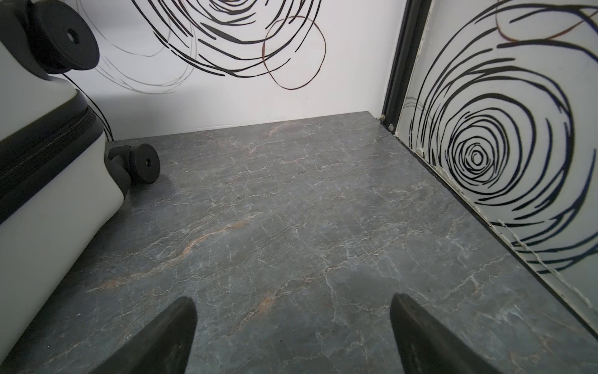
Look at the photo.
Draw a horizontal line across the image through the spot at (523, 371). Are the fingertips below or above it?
above

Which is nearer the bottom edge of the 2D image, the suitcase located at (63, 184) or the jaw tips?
the jaw tips

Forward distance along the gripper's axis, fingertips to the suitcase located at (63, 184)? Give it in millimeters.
114

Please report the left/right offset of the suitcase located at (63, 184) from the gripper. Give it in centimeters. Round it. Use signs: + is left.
+22

